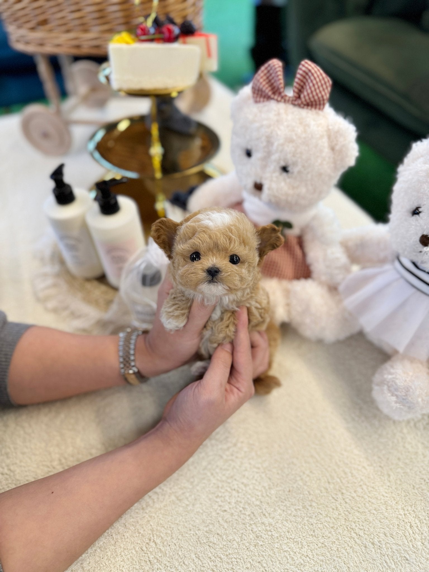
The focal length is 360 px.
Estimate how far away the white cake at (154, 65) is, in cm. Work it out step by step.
Endpoints: (110, 68), (199, 68)
Physical span ≈ 16.4 cm
Span in pixels = 199 − 110 = 89 px
Distance from the camera = focal length × physical span ÷ span in pixels = 360 × 16.4 ÷ 89 = 66.3 cm
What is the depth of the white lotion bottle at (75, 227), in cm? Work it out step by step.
Endpoints: (63, 163), (82, 278)
Physical span ≈ 22.1 cm
Span in pixels = √((82 − 63)² + (278 − 163)²) = 117 px
Distance from the camera = focal length × physical span ÷ span in pixels = 360 × 22.1 ÷ 117 = 68.0 cm
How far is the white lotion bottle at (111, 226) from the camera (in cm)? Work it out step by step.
Endpoints: (125, 178), (116, 287)
Physical span ≈ 19.9 cm
Span in pixels = √((125 − 116)² + (287 − 178)²) = 109 px
Distance from the camera = focal length × physical span ÷ span in pixels = 360 × 19.9 ÷ 109 = 65.7 cm
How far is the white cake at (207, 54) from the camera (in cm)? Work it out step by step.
Endpoints: (200, 32), (201, 71)
Physical span ≈ 8.1 cm
Span in pixels = √((201 − 200)² + (71 − 32)²) = 39 px
Distance from the camera = focal length × physical span ÷ span in pixels = 360 × 8.1 ÷ 39 = 74.8 cm
